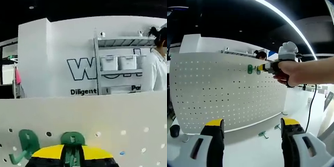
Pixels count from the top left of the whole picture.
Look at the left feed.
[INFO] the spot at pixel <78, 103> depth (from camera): 12 centimeters
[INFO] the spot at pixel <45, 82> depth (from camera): 248 centimeters
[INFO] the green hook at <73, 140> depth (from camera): 12 centimeters
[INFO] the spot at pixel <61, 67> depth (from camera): 269 centimeters
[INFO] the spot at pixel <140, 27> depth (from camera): 248 centimeters
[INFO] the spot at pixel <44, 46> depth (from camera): 246 centimeters
